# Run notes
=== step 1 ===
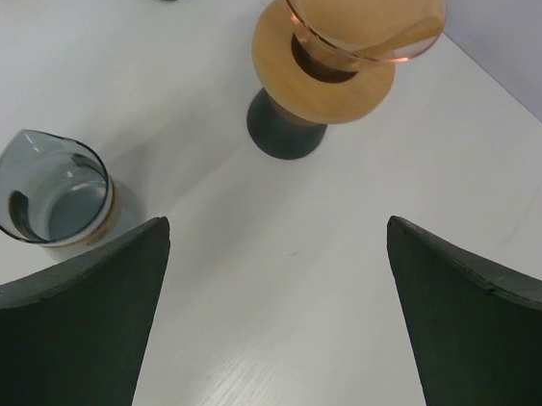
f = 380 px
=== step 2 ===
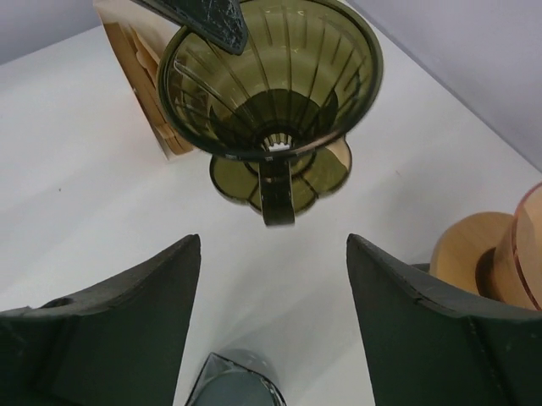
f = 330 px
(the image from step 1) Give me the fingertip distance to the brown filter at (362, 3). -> 20.3cm
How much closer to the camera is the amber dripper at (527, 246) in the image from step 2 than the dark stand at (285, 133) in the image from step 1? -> 19.8cm
